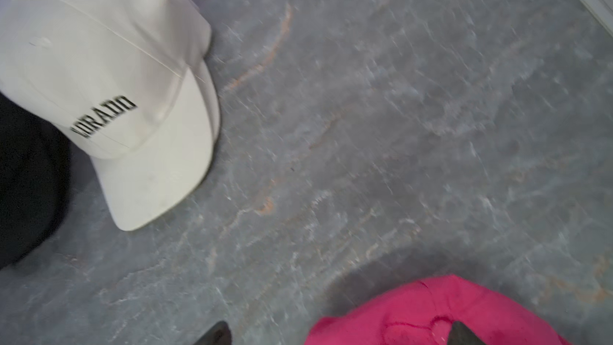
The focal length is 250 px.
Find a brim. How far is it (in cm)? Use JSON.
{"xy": [150, 179], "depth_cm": 26.6}
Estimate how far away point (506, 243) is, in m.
0.179
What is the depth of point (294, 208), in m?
0.234
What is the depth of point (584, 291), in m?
0.160
